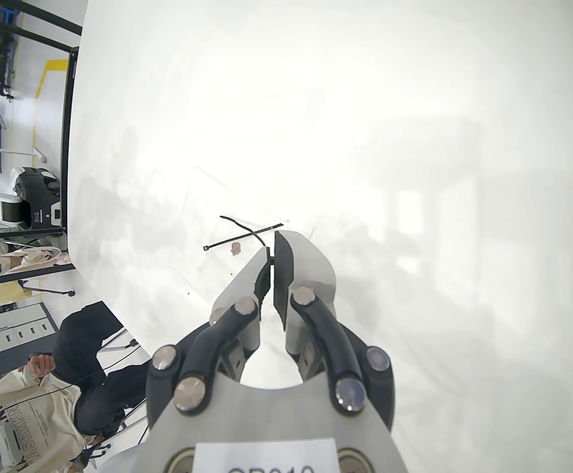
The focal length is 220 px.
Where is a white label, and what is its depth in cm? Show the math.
Pixel: (297, 455)
Edges: (194, 455), (337, 455)
Size in pixels = 337 - 194 = 143 px
Real size ≈ 3.4 cm
Distance from the camera = focal length × real size / size in pixels = 220 × 3.4 / 143 = 5.2 cm
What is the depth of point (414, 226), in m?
0.134
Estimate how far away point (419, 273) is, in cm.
13.7
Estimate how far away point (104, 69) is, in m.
0.278
